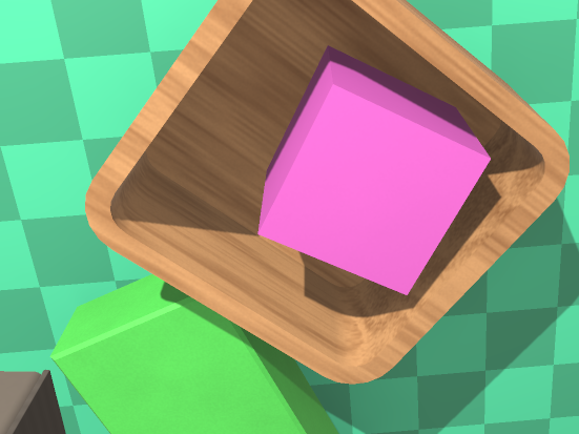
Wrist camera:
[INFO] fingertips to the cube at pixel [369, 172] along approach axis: 86 mm.
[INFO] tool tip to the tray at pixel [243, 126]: 133 mm.
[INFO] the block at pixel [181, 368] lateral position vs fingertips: Left by 53 mm.
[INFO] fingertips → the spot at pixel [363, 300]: 132 mm.
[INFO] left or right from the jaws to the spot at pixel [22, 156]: Left.
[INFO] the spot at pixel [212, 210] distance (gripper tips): 135 mm.
